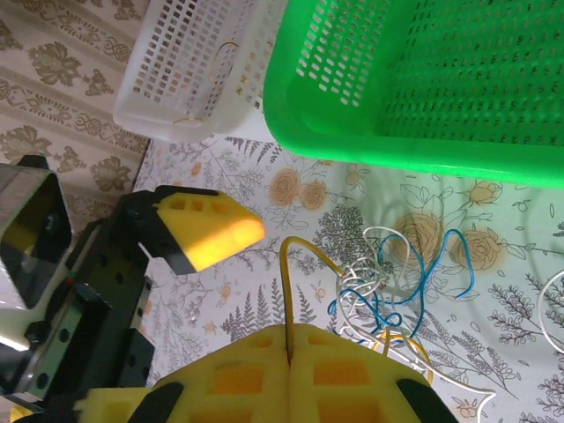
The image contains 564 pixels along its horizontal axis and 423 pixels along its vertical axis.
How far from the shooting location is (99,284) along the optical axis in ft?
0.55

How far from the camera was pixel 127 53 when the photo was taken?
0.61m

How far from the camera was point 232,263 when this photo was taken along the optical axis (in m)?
0.38

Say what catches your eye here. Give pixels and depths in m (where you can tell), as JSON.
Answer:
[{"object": "knot", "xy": [357, 285], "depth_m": 0.272}, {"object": "yellow cable", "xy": [286, 282]}]

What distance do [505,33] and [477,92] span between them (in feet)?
0.15

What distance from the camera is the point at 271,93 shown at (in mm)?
248

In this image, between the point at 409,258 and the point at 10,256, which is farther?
the point at 409,258

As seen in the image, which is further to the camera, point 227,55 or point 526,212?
point 227,55

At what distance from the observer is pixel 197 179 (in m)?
0.47

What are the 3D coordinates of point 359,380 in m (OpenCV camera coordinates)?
(0.015, 0.035, 0.071)

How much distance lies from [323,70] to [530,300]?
21.0cm

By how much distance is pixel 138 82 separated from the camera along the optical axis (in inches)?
17.90

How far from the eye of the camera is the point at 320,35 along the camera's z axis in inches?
10.33

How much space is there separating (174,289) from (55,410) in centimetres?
32.3

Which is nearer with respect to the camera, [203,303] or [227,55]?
[203,303]

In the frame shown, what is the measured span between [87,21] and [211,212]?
0.55 meters

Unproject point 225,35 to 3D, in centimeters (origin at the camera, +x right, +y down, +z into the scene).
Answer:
(-8.5, -25.2, 49.0)

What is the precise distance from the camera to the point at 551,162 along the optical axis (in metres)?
0.13
